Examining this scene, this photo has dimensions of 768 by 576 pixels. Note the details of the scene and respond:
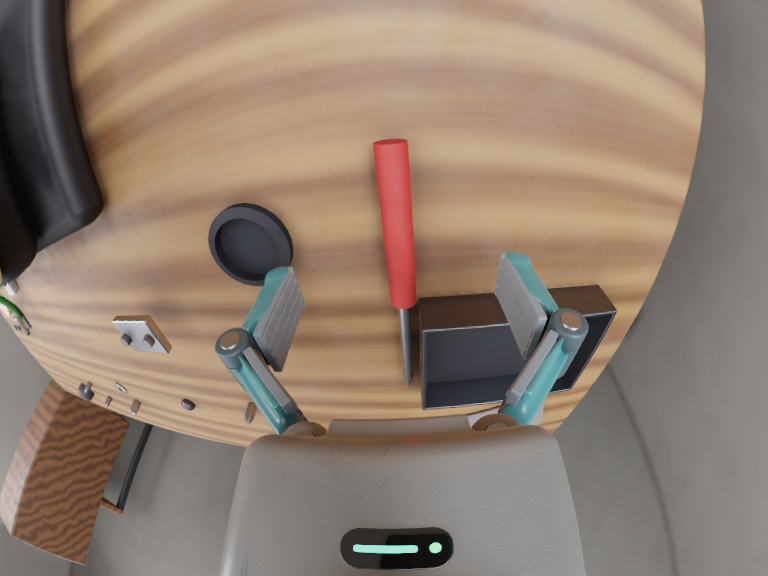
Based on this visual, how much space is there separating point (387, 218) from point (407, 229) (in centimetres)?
1.2

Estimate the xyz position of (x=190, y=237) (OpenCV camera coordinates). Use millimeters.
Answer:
(-128, -33, 160)

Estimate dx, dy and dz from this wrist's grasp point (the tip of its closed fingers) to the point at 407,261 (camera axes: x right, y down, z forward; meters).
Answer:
(0.006, -0.010, 0.017)

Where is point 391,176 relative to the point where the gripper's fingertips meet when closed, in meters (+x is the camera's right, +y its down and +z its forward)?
(-0.003, -0.045, -0.013)

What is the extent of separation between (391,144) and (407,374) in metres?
0.170

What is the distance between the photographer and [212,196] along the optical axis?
0.143 meters

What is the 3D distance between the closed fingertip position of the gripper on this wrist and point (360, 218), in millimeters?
42

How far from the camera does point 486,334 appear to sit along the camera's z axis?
0.204 metres

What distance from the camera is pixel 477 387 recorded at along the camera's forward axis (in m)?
0.233

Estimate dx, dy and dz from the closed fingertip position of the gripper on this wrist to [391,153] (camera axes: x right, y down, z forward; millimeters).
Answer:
(-3, -54, -20)

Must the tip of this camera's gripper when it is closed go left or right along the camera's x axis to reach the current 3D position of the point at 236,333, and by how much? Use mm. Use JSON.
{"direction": "left", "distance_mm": 61}

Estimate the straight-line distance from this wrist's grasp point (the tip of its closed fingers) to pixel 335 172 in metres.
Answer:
0.062

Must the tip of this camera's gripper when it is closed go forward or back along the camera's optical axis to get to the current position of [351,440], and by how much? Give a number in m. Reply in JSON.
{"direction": "back", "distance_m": 0.081}

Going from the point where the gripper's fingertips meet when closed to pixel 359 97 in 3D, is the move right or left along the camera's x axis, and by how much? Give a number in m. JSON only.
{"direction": "left", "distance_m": 0.018}

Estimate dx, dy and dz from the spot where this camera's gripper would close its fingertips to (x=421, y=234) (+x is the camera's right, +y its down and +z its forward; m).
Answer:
(0.014, -0.025, 0.023)

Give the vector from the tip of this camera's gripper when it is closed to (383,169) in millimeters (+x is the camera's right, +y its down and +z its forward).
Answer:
(-7, -48, -14)

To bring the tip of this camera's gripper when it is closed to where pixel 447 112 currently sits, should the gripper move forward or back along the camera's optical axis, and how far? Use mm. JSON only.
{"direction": "back", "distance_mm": 19}

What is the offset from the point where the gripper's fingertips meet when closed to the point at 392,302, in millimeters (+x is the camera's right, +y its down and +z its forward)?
(-1, 13, 38)

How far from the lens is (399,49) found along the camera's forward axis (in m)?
0.098
